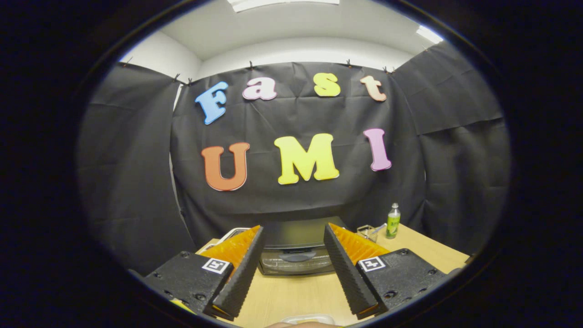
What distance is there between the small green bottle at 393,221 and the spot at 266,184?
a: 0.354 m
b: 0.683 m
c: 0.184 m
b

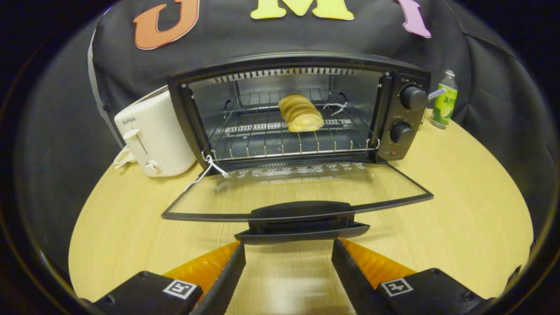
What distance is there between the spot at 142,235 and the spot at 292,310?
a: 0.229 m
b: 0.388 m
a

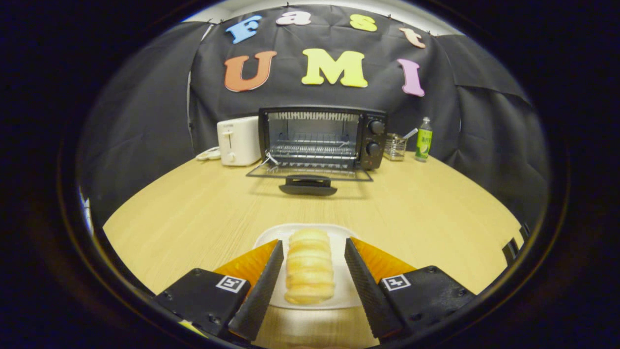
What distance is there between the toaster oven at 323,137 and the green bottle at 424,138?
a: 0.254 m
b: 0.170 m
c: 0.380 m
c

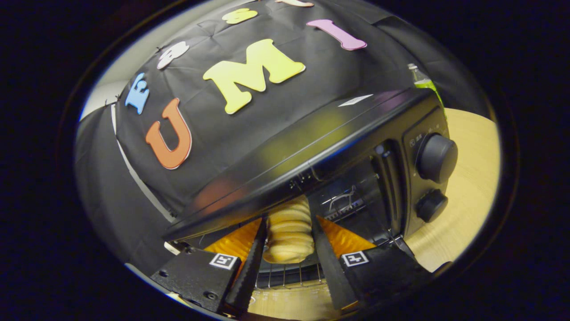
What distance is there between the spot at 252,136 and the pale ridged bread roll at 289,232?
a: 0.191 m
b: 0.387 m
b

